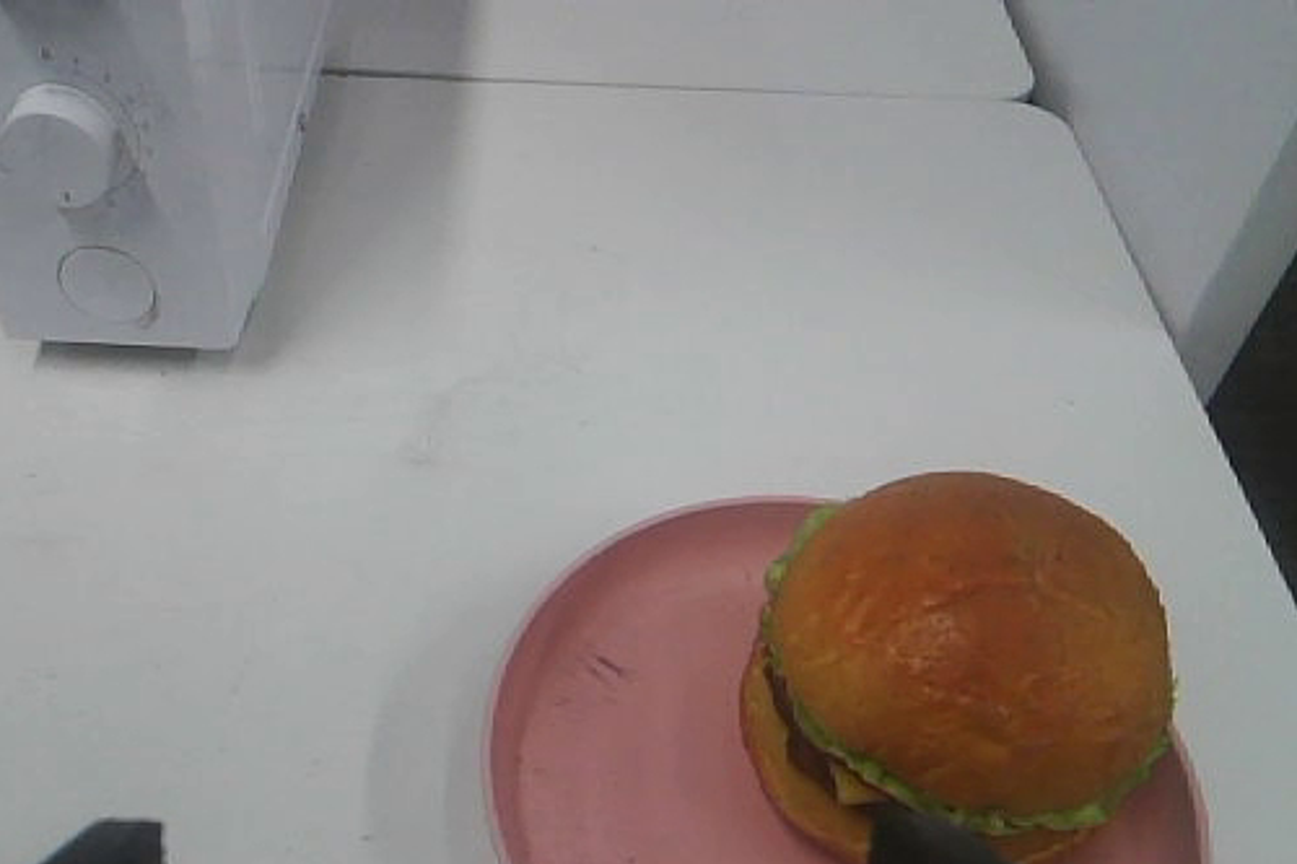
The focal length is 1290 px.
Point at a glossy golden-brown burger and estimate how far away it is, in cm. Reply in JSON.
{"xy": [961, 662], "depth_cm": 31.9}
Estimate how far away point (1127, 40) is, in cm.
62.3
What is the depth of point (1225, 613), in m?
0.464
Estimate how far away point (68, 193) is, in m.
0.448
